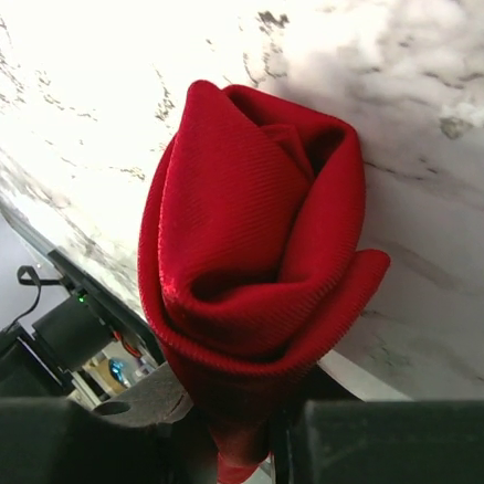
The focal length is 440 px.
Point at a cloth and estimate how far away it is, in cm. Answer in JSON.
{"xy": [254, 276], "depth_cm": 7.4}
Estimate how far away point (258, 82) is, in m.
0.09
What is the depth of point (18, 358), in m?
0.37
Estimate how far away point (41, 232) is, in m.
0.46
